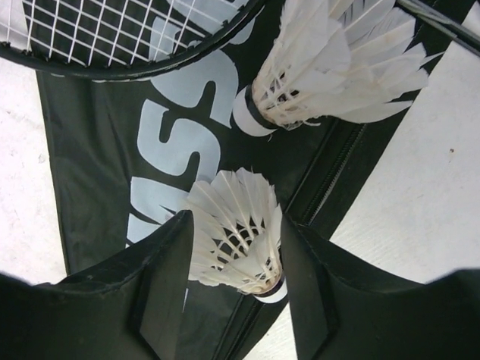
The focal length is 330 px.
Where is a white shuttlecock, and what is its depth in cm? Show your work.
Pixel: (234, 208)
Edge pixels: (230, 171), (237, 288)
Span in pixels = sqrt((237 - 230)**2 + (288 - 171)**2) = 117 px
Physical span ~ 6.4 cm
Depth = focal length * physical span / span in pixels = 330 * 6.4 / 117 = 18.1 cm
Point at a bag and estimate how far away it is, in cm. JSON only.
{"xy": [143, 136], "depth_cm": 18.4}
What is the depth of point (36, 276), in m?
0.234
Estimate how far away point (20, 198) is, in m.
0.205
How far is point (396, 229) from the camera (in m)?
0.215
